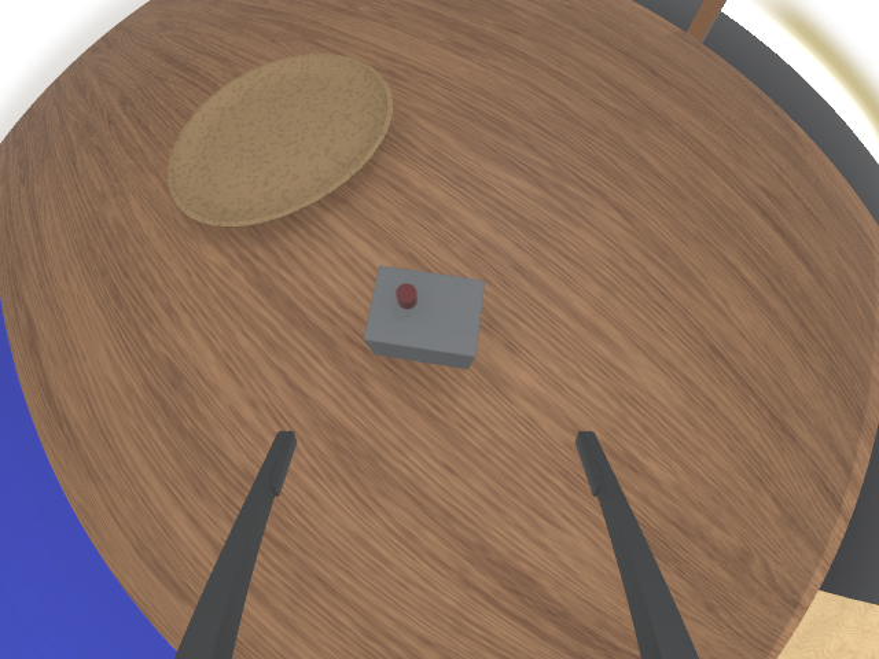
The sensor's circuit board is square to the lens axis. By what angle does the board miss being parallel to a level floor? roughly 15°
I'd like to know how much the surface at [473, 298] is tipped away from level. roughly 0°
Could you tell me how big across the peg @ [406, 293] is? roughly 11 mm
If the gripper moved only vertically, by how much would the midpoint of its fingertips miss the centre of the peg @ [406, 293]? roughly 74 mm
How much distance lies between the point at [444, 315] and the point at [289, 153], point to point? roughly 205 mm
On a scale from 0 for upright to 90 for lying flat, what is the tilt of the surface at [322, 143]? roughly 90°
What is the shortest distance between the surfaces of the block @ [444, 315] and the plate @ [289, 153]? roughly 83 mm
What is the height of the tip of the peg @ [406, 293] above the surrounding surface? roughly 10 mm
